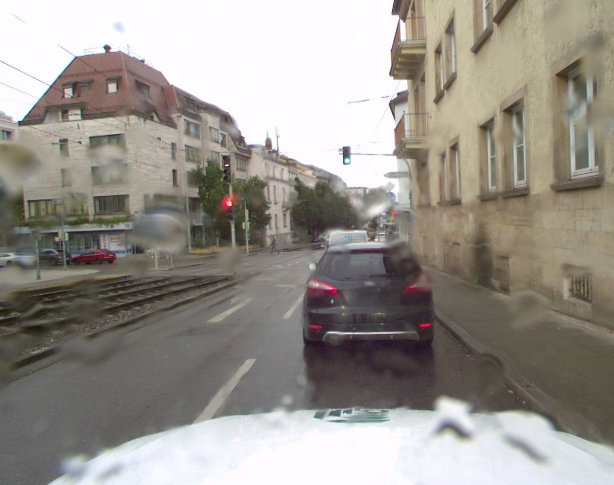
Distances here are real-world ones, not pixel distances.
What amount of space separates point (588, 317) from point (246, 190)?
60382 mm

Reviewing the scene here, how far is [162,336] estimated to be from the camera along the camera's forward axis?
25.3 ft

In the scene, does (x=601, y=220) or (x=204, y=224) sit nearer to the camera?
(x=601, y=220)

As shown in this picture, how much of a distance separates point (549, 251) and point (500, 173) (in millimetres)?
2930

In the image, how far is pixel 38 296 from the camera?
16.0m

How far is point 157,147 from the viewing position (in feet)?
172

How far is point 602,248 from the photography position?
19.4ft

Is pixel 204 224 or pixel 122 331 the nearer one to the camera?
pixel 122 331

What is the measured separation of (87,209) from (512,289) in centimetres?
5664

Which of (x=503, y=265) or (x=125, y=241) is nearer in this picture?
(x=503, y=265)

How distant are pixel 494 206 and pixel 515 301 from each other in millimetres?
2624

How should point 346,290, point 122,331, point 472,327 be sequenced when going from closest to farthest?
point 346,290 < point 472,327 < point 122,331

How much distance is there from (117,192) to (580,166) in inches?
1931

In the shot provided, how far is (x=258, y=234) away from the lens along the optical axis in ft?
243

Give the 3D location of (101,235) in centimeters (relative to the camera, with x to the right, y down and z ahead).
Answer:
(-2162, -77, 5054)

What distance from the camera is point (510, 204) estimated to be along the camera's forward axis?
929cm

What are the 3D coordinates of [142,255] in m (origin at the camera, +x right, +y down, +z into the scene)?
(-17.06, 1.33, 49.53)

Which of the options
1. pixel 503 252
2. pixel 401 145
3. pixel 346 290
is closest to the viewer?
pixel 346 290

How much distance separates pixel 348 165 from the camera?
966 inches

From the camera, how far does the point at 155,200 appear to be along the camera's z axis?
5232cm

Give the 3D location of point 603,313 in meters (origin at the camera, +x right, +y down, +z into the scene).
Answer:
(4.11, 0.98, 5.98)

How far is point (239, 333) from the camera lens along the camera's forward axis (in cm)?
759

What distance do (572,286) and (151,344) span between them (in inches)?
259
